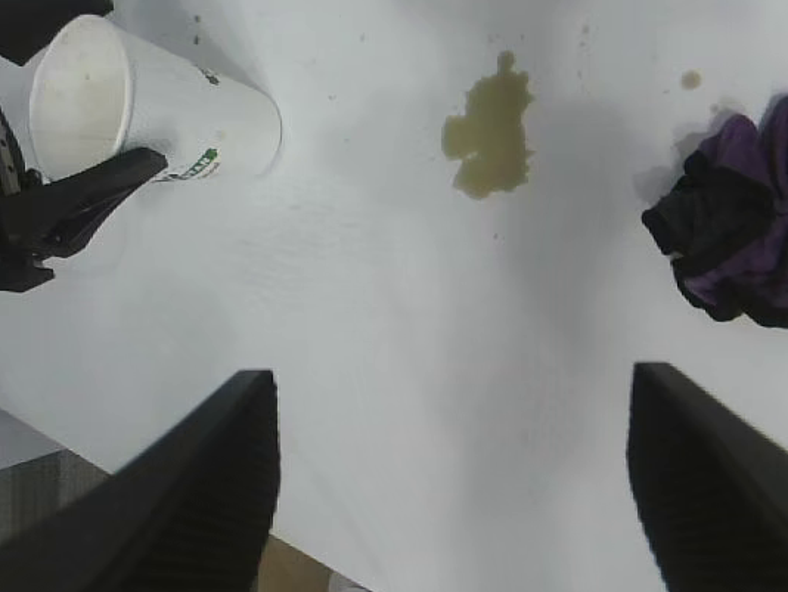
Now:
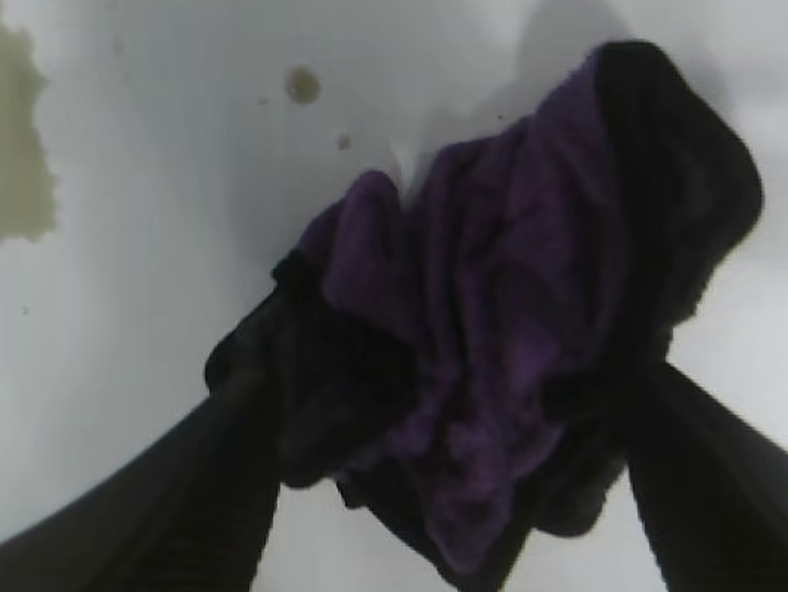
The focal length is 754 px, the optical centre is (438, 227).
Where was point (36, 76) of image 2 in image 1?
[527, 96]
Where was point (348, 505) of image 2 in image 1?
[718, 317]
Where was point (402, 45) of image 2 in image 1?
[753, 49]
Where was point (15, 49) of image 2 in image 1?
[516, 83]
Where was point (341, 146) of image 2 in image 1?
[713, 110]
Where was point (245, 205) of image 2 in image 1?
[648, 153]
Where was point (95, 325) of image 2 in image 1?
[541, 240]
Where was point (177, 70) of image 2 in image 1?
[614, 81]
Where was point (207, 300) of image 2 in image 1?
[617, 215]
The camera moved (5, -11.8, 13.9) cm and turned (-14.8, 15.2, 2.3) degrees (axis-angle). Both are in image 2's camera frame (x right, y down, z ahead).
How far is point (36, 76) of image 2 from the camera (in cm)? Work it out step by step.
Match in image 1: (527, 96)
Lens distortion: small
With the camera's turn undone = (527, 96) rotated by (14.8, -15.2, -2.3) degrees = (314, -121)
Disparity in x = 314 - 36 = 278 px
Pixels from centre = 314 - 438 = -124 px
Depth = (focal length * move right - pixels from centre * move ahead) / disparity = (754 * 5 - (-124) * 13.9) / 278 = (3770 - (-1723.6)) / 278 = 5493.6 / 278 = 19.8 cm
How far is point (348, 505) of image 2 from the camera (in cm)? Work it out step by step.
Match in image 1: (718, 317)
Lens distortion: small
With the camera's turn undone = (718, 317) rotated by (14.8, -15.2, -2.3) degrees = (505, 114)
Disparity in y = 114 - 505 = -391 px
Pixels from centre = 114 - 227 = -113 px
Depth = (focal length * move down - pixels from centre * move ahead) / disparity = (754 * (-11.8) - (-113) * 13.9) / (-391) = (-8897.2 - (-1570.7)) / (-391) = -7326.5 / (-391) = 18.7 cm
